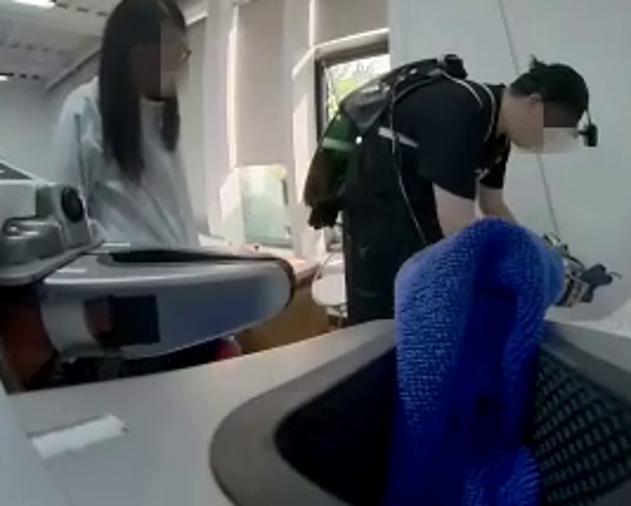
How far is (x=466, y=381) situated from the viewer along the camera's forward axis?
0.09 metres

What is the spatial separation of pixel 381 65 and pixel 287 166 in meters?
1.00

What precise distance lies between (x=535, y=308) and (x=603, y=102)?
1.81 meters

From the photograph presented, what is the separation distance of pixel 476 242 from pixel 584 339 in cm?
3.8

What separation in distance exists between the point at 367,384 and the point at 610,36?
1.93 m

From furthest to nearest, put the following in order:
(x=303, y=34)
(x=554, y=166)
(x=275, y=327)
(x=303, y=34) > (x=275, y=327) > (x=554, y=166)

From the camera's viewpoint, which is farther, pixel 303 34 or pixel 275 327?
pixel 303 34

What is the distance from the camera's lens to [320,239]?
2789 mm

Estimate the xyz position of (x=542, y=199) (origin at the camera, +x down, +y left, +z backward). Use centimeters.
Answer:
(-21.7, -111.2, -154.4)

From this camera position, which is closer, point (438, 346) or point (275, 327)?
point (438, 346)

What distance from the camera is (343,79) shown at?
2498 mm

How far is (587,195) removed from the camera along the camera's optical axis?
4.516 feet

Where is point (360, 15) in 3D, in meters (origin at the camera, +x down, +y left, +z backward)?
(-1.578, -0.198, -2.104)

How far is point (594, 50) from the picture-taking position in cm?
114.2

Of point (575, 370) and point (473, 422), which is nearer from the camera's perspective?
point (575, 370)

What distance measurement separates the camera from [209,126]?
313.0cm

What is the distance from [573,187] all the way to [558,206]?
4.88 inches

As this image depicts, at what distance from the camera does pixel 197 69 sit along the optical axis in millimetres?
3153

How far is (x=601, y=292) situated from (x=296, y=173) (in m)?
2.08

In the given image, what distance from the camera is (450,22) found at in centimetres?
159.4

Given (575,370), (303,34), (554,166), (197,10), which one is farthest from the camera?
(197,10)

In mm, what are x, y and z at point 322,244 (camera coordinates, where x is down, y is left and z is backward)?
(-60, -51, -2800)

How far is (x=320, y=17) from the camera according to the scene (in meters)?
2.33
